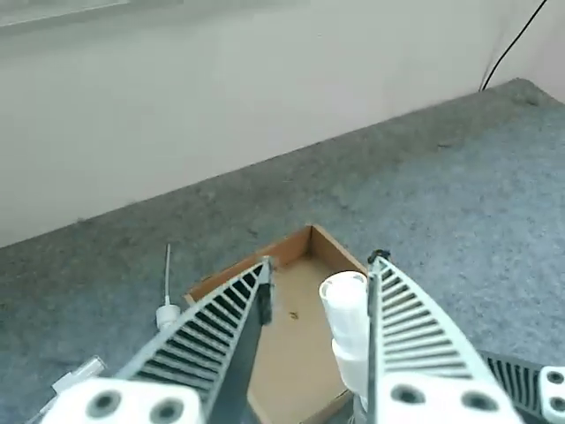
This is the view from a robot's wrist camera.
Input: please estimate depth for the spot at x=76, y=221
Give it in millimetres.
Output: 500 millimetres
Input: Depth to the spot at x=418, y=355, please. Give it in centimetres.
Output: 8.7 centimetres
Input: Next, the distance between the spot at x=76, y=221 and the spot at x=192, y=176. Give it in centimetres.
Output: 15.4 centimetres
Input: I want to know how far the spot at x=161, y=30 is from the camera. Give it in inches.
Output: 15.9 inches
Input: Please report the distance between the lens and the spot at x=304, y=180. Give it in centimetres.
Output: 53.6 centimetres
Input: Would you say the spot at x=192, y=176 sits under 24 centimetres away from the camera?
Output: Nope
